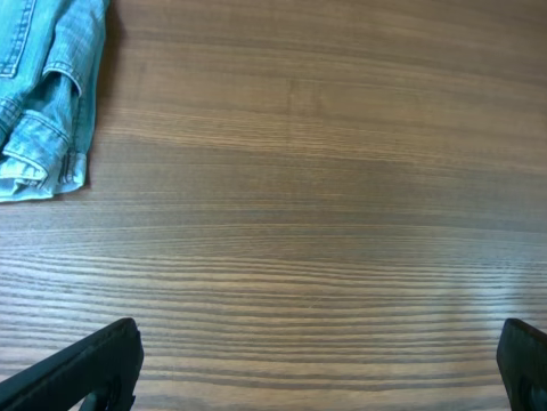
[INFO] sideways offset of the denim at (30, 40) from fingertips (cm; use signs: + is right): -27.5
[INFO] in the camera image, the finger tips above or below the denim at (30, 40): below
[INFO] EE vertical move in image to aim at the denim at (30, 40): up
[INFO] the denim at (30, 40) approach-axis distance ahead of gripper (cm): 30.5
